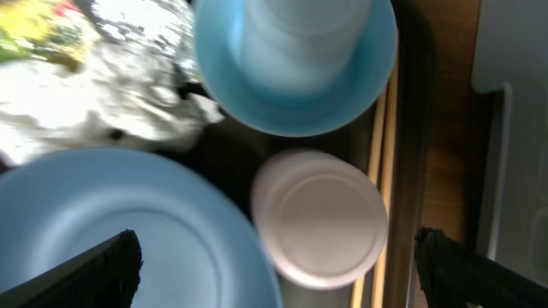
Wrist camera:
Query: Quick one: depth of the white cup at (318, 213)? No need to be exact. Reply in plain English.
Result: I'd estimate 12 cm.
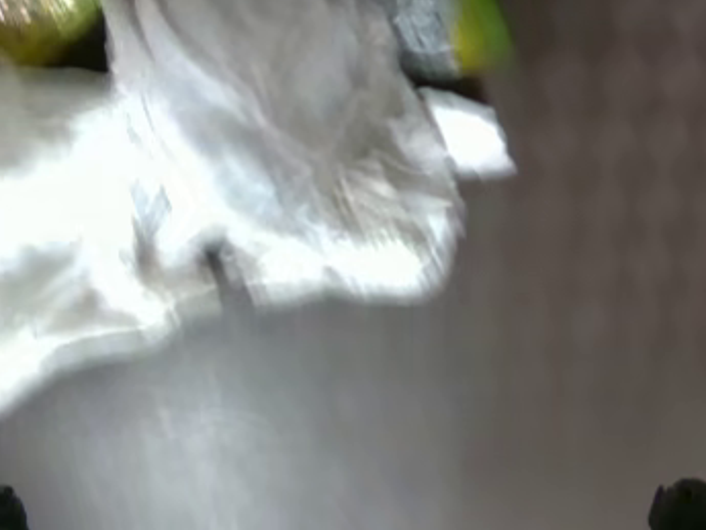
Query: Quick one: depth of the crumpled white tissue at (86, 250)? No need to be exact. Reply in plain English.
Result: I'd estimate 14 cm.
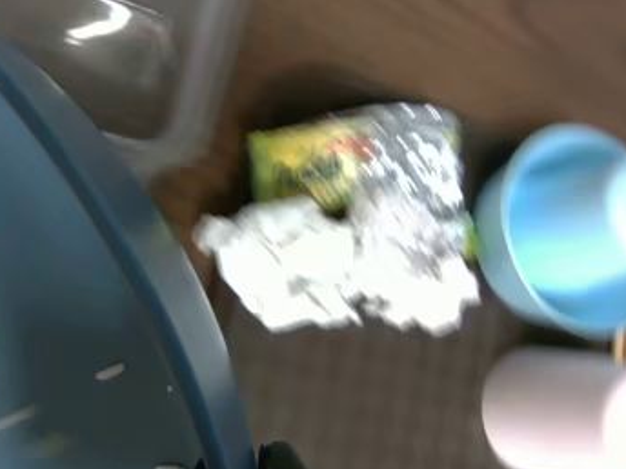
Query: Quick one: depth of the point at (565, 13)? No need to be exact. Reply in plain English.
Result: I'd estimate 45 cm.
